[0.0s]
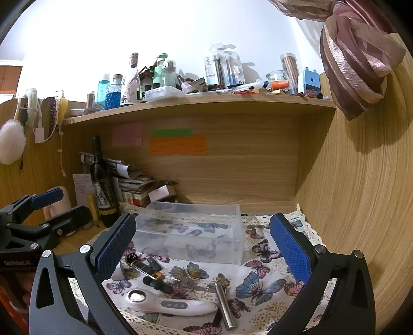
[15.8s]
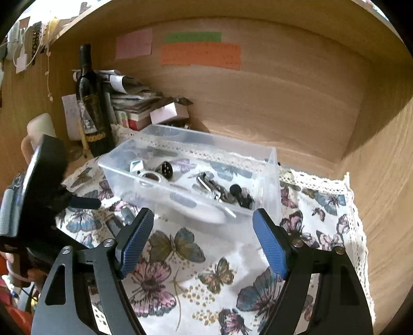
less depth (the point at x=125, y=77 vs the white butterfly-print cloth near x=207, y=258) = the white butterfly-print cloth near x=207, y=258
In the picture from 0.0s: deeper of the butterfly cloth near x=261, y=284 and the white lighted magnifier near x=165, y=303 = the butterfly cloth
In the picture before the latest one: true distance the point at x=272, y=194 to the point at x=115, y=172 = 53.1 cm
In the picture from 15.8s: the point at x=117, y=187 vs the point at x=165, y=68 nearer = the point at x=117, y=187
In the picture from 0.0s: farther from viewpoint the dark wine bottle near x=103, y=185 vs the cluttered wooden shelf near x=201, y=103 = the dark wine bottle
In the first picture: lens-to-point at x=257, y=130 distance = 47.6 cm
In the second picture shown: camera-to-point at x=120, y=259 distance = 6.2 cm
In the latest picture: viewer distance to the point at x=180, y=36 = 28.3 cm
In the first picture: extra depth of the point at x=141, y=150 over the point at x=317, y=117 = 24.2 cm
